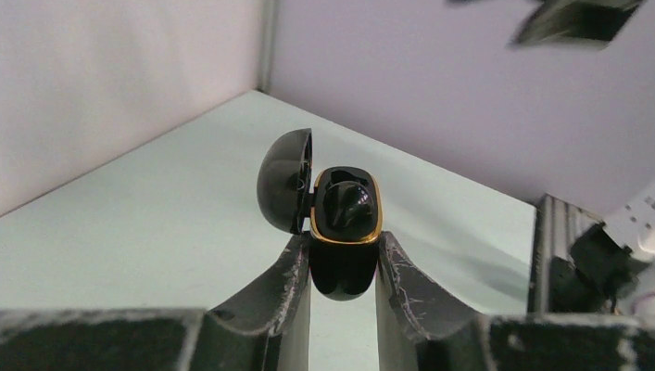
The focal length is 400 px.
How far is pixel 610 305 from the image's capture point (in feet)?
1.806

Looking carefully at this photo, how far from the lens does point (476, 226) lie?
72.4cm

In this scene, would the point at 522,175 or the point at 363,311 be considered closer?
the point at 363,311

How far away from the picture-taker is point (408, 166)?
0.848 metres

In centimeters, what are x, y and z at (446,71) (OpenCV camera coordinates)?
(24.9, -23.8, 82.3)

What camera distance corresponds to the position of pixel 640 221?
19.04 inches

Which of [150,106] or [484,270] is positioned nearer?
[484,270]

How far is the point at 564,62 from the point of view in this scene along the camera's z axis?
2.347 ft

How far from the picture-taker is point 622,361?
33mm

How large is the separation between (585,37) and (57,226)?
2.079ft

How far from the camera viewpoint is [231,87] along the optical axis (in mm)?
929

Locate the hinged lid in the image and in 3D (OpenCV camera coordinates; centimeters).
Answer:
[287, 181], at (-1.1, -0.1, 11.7)

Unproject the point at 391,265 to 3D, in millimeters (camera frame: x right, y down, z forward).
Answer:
(18, 22, 108)

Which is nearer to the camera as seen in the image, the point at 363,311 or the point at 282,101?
the point at 363,311

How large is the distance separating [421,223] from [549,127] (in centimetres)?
35.0

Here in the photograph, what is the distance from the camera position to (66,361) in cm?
3.4

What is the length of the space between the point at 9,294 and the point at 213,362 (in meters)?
0.579

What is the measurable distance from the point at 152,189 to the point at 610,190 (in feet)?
2.873
